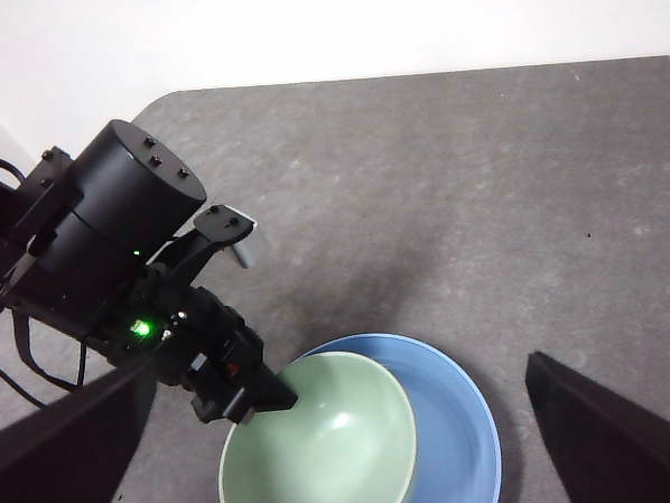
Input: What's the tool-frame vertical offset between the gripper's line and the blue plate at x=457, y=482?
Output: 20.0 cm down
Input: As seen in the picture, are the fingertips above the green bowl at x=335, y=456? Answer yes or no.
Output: yes
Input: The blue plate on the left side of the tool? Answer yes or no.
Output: no
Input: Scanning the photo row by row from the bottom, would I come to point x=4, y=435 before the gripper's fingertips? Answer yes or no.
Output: yes
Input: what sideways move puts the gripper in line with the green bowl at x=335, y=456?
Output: 0.4 cm left
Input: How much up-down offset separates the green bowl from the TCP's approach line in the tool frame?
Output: 20.5 cm down
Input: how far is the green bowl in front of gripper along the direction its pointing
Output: 18.7 cm
